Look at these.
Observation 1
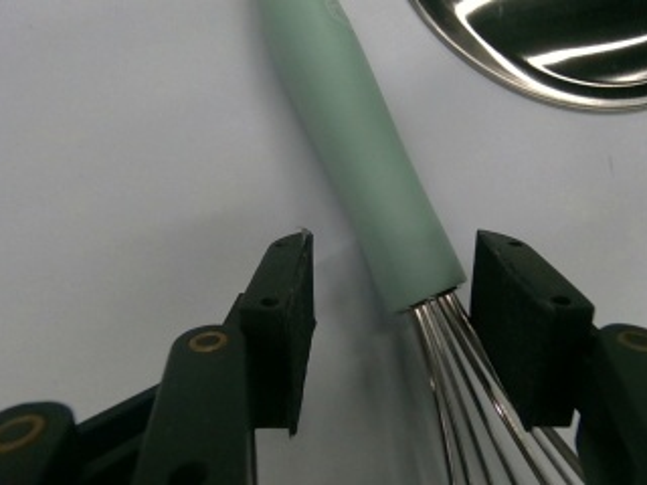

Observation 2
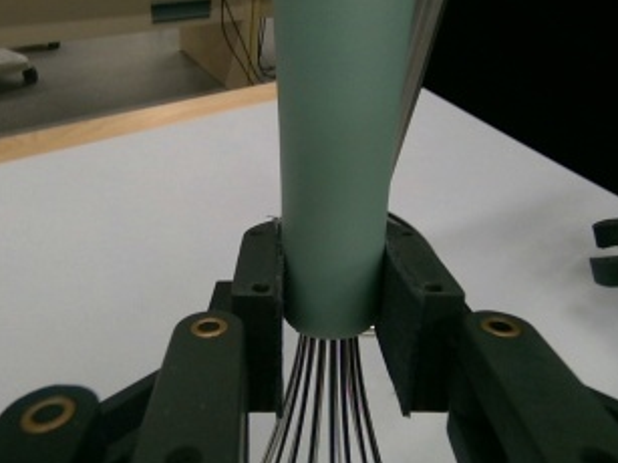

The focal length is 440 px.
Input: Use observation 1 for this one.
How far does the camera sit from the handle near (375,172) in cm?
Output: approx. 12.0 centimeters
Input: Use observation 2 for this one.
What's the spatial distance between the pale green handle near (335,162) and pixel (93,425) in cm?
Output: approx. 5.7 centimeters
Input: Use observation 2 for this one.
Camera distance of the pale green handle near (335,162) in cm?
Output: approx. 8.1 centimeters
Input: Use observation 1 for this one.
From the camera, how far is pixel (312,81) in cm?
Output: approx. 12.6 centimeters
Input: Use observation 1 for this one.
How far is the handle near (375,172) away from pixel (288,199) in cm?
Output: approx. 3.0 centimeters
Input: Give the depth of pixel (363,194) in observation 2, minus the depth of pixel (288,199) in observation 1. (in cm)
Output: -5.0 centimeters
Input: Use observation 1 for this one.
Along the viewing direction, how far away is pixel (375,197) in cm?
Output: approx. 12.0 centimeters
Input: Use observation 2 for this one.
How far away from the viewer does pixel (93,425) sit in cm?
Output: approx. 5.5 centimeters
